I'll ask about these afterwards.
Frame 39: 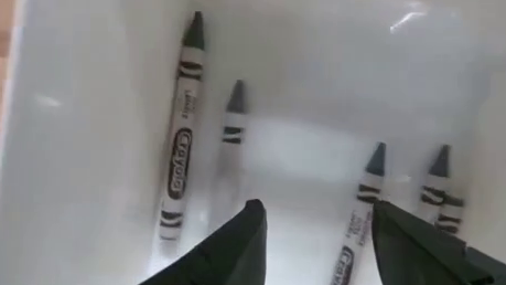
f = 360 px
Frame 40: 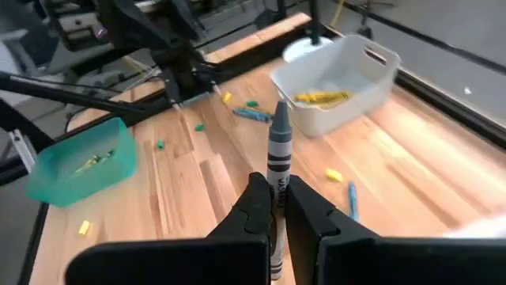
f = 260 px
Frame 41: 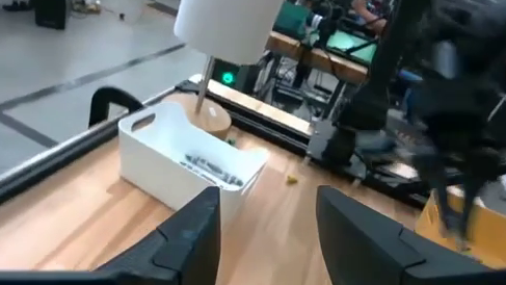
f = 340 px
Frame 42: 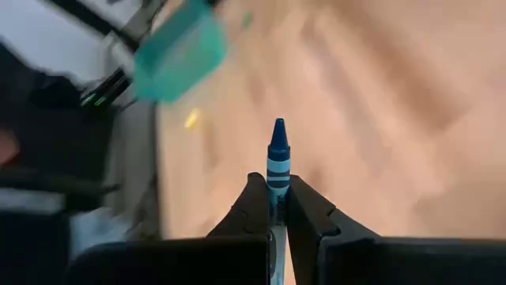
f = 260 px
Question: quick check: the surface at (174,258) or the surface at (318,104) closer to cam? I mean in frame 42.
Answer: The surface at (174,258)

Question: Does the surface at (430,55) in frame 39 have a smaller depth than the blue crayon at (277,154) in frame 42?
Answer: No

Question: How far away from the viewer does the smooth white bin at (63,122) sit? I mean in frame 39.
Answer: About 9.3 cm

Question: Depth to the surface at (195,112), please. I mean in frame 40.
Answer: About 60.1 cm

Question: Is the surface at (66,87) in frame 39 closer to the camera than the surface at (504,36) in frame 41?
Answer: Yes

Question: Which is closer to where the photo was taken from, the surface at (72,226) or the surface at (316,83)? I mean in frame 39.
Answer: The surface at (72,226)

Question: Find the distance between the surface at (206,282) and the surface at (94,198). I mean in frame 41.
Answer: About 41.3 cm

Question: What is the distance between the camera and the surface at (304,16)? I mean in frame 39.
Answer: About 14.5 cm

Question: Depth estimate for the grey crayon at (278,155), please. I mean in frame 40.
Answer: About 8.8 cm

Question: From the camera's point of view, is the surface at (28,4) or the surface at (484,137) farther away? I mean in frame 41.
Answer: The surface at (28,4)

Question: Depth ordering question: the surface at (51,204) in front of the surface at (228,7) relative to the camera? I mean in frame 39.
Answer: Yes

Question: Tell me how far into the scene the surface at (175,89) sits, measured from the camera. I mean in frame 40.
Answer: About 63.3 cm

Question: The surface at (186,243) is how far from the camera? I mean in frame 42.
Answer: About 3.4 cm

